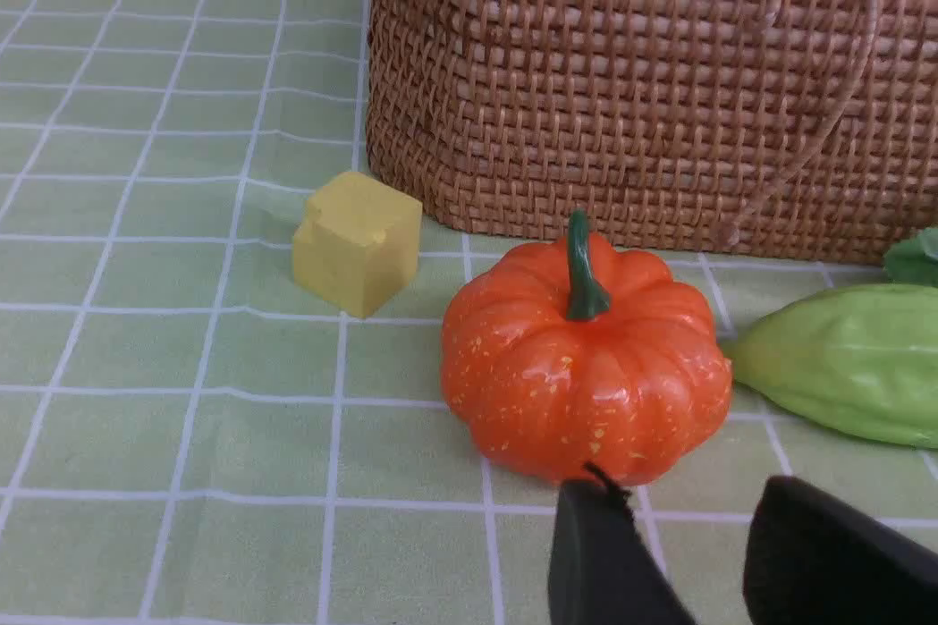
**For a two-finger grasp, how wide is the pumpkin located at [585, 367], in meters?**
0.082 meters

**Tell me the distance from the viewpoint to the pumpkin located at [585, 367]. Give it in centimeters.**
22.2 centimeters

